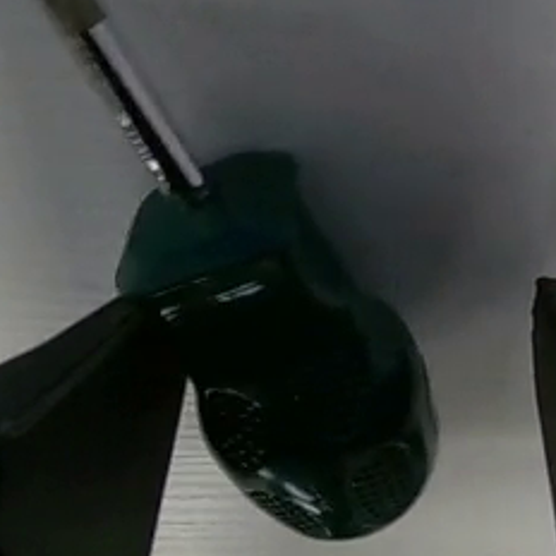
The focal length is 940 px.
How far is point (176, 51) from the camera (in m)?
0.12
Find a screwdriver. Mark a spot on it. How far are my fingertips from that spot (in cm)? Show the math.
Where the fingertips would meet: at (357, 297), depth ≈ 14.9 cm
Screwdriver: at (305, 372), depth ≈ 12.6 cm
Forward = object depth - fingertip depth = 12.6 - 14.9 = -2.3 cm
Right of the fingertips ≈ -0.6 cm
Down from the fingertips ≈ 0.8 cm
Straight-line distance = √(forward² + right² + down²) = √((-2.3)² + (-0.6)² + 0.8²) = 2.5 cm
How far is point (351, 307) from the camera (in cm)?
12.9
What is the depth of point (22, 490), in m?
0.08
